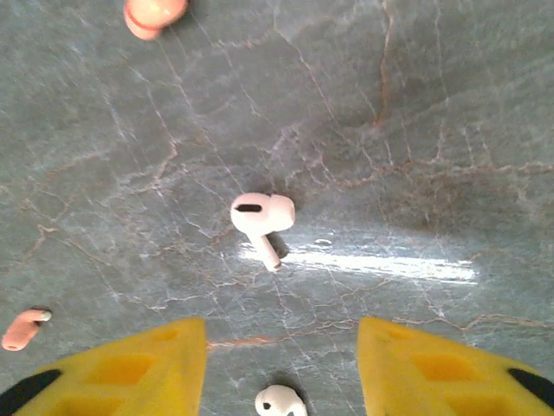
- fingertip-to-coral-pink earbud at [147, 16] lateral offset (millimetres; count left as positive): 42
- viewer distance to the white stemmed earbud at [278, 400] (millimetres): 154
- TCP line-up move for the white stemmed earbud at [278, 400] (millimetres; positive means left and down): [1, 76]
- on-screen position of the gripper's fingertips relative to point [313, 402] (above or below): above
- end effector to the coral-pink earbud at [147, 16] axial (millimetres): 51
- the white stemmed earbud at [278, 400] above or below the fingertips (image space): below
